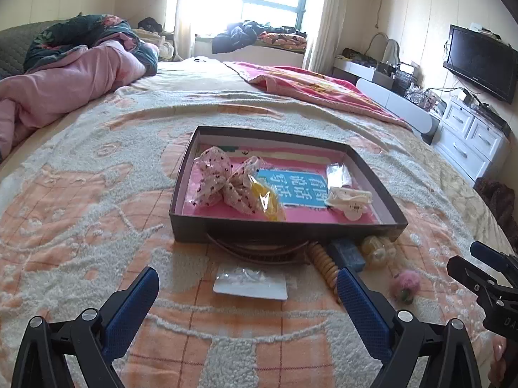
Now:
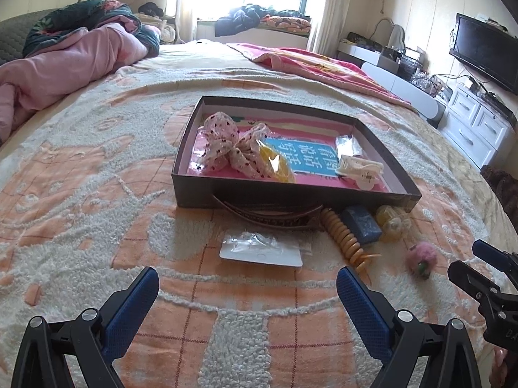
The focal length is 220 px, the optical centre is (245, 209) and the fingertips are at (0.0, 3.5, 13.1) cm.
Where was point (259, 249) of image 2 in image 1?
[248, 283]
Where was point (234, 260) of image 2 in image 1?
[226, 294]
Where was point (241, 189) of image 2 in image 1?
[232, 227]
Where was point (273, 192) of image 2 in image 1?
[263, 229]
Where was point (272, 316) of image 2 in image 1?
[259, 343]
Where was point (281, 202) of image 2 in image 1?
[271, 238]
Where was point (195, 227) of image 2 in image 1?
[191, 261]
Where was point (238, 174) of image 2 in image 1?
[231, 211]
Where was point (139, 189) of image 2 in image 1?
[139, 222]
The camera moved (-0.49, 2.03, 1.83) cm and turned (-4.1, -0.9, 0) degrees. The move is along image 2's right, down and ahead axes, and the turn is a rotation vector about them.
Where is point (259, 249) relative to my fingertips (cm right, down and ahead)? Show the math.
In image 1: (248, 283)
Lens distortion: too large to triangulate
Depth by eye: about 17.1 cm
Right of the camera = (x - centre x) * depth / focal length = (259 - 245) * 17.1 / 220 = 1.1 cm
Down from the camera = (y - centre y) * depth / focal length = (249 - 209) * 17.1 / 220 = 3.1 cm
Offset = (right, down, depth) - fingertips = (1.1, 3.1, 17.1) - (0.0, 3.5, 13.1) = (1.1, -0.4, 4.0) cm
Is that point where the fingertips would close? no
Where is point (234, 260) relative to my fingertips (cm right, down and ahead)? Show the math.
In image 1: (226, 294)
Lens distortion: too large to triangulate
Depth by eye: about 16.1 cm
Right of the camera = (x - centre x) * depth / focal length = (234 - 245) * 16.1 / 220 = -0.8 cm
Down from the camera = (y - centre y) * depth / focal length = (260 - 209) * 16.1 / 220 = 3.7 cm
Offset = (right, down, depth) - fingertips = (-0.8, 3.7, 16.1) - (0.0, 3.5, 13.1) = (-0.8, 0.2, 3.0) cm
Is that point where the fingertips would close? no
